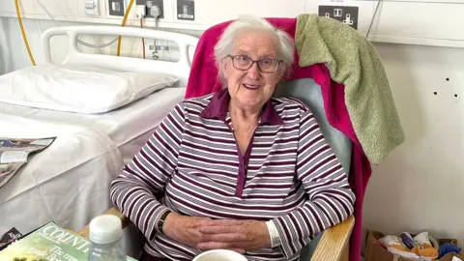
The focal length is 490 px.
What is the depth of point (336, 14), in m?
1.836
